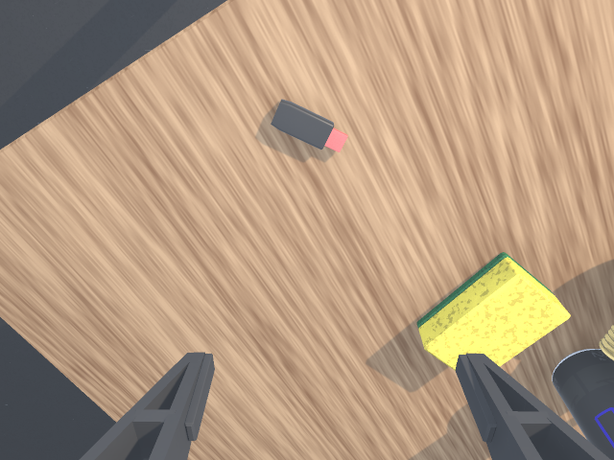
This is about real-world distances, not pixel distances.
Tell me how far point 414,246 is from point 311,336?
11.2 centimetres

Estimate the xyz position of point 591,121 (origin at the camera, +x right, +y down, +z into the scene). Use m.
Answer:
(0.170, -0.065, 0.251)

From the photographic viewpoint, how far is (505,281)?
275 millimetres

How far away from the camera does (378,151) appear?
0.264 m

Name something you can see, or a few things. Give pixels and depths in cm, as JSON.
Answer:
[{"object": "sponge", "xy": [491, 314], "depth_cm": 28.4}, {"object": "plug", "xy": [307, 126], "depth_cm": 24.9}]

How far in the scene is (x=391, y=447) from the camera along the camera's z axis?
1.306 feet

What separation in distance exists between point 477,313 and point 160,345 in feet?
0.809

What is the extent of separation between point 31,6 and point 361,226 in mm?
1110

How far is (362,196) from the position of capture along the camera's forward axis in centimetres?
27.9

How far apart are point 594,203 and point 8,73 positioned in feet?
4.210

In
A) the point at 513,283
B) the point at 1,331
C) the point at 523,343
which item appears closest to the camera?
the point at 513,283

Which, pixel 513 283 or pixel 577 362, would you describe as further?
pixel 577 362

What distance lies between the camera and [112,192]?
11.14 inches

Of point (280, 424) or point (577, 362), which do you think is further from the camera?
point (280, 424)

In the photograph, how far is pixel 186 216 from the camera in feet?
0.950

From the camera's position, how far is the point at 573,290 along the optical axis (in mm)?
309

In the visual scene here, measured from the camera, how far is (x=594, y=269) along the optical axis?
300 mm

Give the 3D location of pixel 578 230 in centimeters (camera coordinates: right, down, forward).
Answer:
(18.4, 0.0, 28.6)
